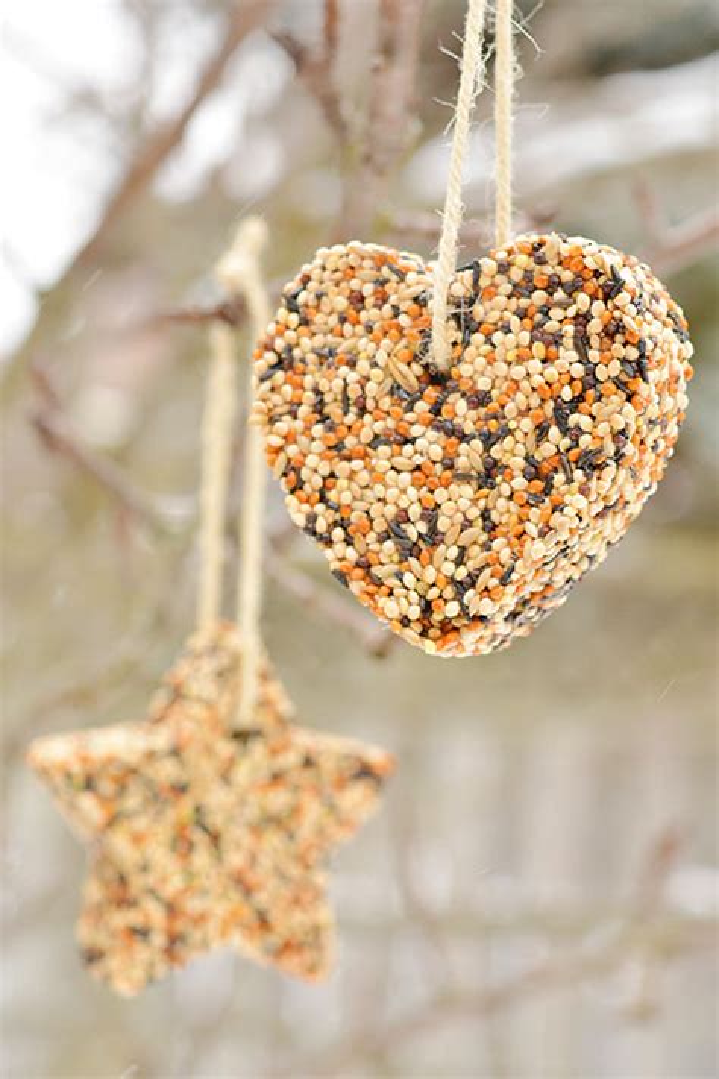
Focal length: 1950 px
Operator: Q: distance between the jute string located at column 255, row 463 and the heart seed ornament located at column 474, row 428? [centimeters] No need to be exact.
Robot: Just about 10 cm.
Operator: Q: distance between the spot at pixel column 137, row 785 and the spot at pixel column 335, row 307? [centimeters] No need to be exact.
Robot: Just about 12 cm.
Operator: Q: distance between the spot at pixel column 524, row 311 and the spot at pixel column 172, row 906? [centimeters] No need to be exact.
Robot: Just about 16 cm.
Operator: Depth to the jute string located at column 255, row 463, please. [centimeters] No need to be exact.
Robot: Somewhere near 40 cm.
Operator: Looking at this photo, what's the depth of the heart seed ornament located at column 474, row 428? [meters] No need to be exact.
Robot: I'd estimate 0.32 m.
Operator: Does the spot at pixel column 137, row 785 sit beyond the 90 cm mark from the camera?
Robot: No
